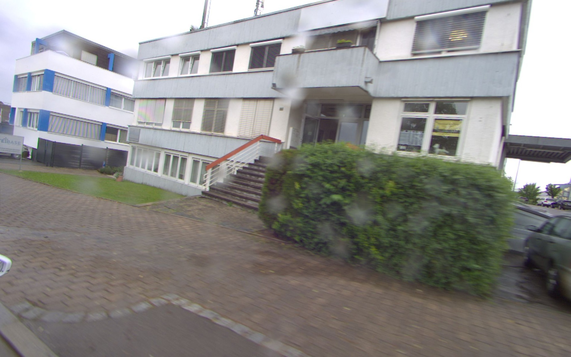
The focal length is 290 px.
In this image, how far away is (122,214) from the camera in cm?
740

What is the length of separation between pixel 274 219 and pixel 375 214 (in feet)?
7.17

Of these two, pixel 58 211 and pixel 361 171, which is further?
pixel 58 211

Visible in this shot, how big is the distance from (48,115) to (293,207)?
27.6 metres

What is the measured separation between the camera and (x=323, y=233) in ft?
19.1

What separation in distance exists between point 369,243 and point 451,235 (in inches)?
52.4

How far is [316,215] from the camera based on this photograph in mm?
5893

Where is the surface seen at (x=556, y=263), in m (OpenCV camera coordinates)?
(4.69, 1.28, 5.10)

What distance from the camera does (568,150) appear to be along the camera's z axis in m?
15.2

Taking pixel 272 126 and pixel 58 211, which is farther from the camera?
pixel 272 126

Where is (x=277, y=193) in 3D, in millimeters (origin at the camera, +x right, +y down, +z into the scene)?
(-200, 154, 6558)

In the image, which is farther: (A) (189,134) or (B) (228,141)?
(A) (189,134)

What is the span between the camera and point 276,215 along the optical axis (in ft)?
20.8

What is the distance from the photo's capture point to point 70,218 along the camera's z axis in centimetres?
647

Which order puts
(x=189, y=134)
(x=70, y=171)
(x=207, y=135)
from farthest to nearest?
(x=70, y=171)
(x=189, y=134)
(x=207, y=135)

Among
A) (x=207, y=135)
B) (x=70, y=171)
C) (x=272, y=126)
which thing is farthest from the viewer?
(x=70, y=171)

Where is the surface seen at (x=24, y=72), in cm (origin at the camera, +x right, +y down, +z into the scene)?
(-2510, -1052, 2809)

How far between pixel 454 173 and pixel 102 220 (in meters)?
7.18

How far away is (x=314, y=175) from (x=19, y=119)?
3623cm

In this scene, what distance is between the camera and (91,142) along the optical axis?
27.4 meters

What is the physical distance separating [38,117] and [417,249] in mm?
30811

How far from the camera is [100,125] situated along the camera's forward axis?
28.0m

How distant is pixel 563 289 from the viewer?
4815 millimetres
